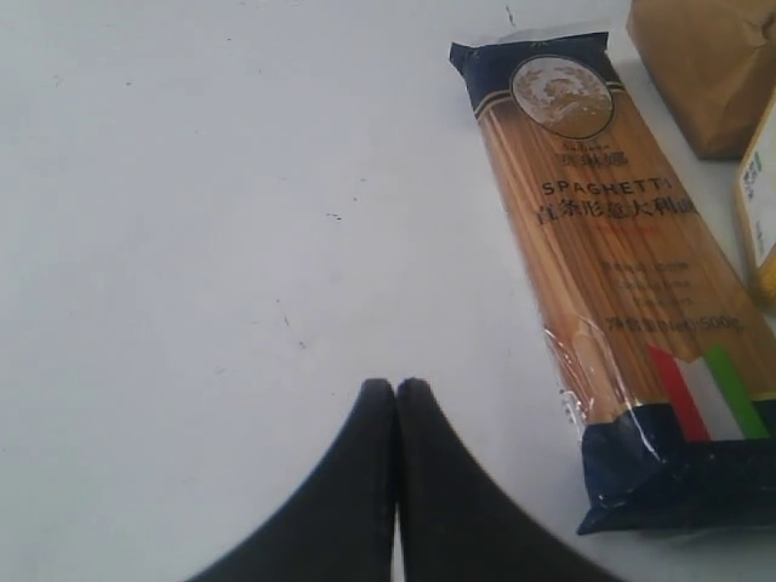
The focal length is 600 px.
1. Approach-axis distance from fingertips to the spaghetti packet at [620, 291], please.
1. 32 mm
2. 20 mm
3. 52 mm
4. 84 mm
4. 84 mm
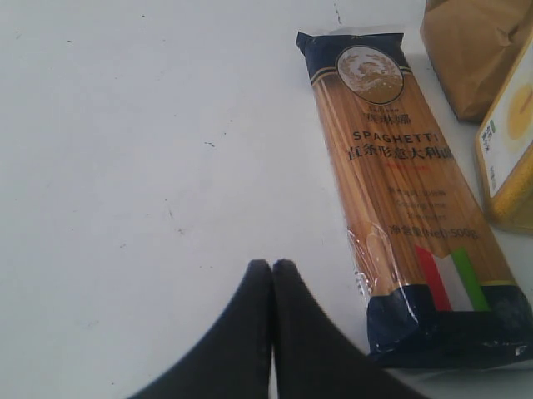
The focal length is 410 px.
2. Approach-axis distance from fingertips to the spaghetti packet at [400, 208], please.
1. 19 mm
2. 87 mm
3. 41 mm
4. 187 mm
2. 87 mm
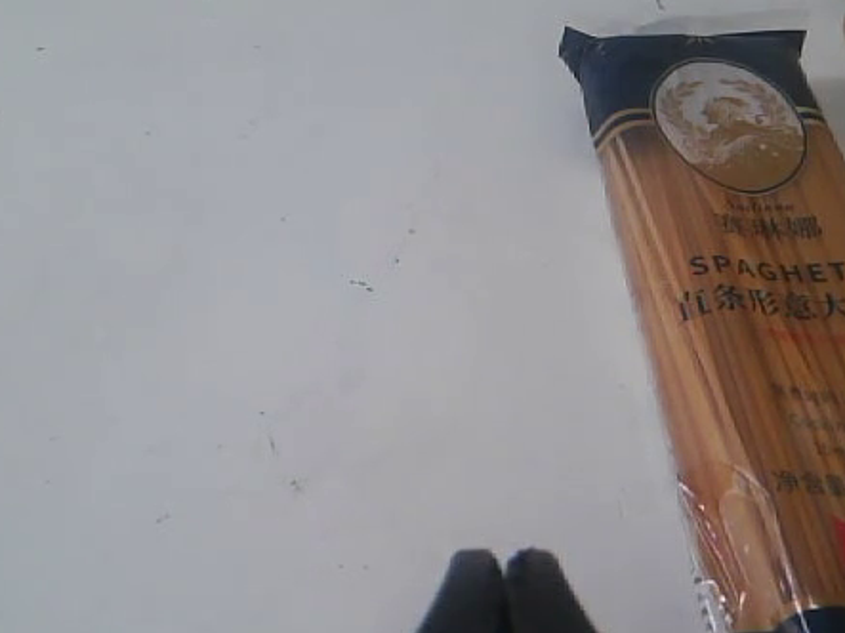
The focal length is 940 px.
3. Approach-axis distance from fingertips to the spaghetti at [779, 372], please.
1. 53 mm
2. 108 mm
2. 108 mm
